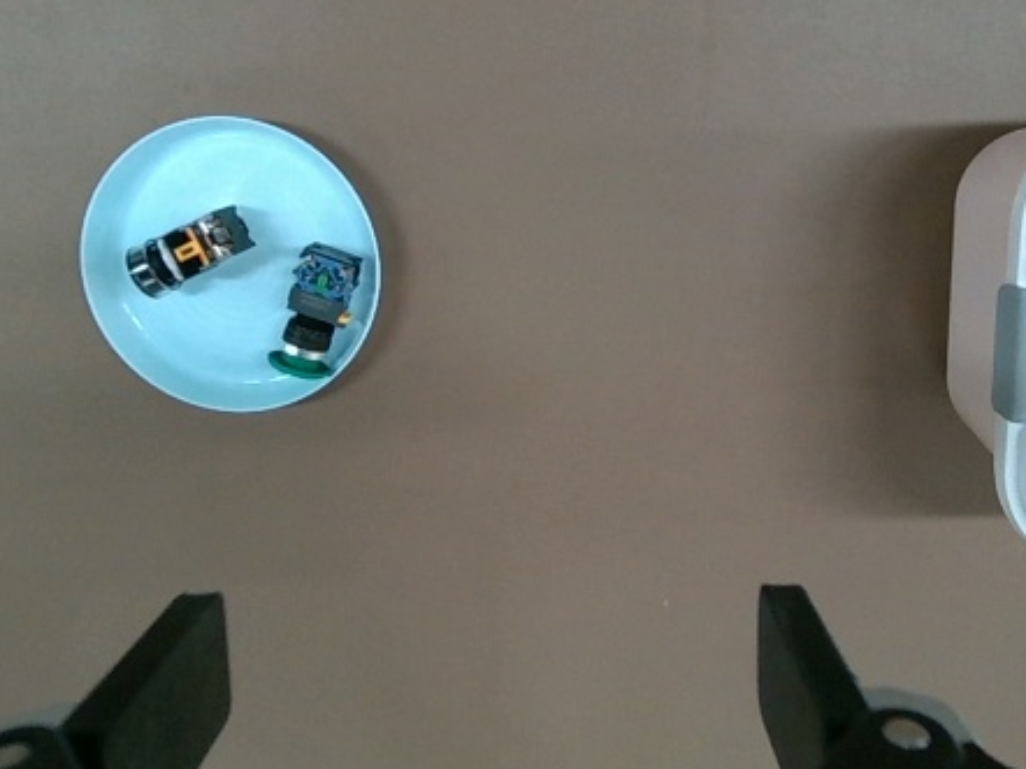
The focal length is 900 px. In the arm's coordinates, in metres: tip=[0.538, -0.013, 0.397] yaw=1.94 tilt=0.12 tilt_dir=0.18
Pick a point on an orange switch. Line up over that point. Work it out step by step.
Orange switch: pixel (189, 249)
Going straight down, the gripper lands at: (552, 233)
Error right in the image: about -0.214 m
Error up in the image: about 0.001 m
Image right, in the arm's axes = (cos(yaw), sin(yaw)) = (cos(1.94), sin(1.94)) = (-0.361, 0.933)
Image up, in the arm's axes = (-sin(yaw), cos(yaw)) = (-0.933, -0.361)
Move = error right * image right + error up * image up = -0.214 * (-0.361, 0.933) + 0.001 * (-0.933, -0.361) = (0.076, -0.200) m
Goal = tip + move = (0.538, -0.013) + (0.076, -0.200) = (0.614, -0.213) m
Distance to move = sqrt(0.076^2 + (-0.200)^2) = 0.214 m
Lined up before moving (within 0.02 m)? 0.214 >= 0.02, so no
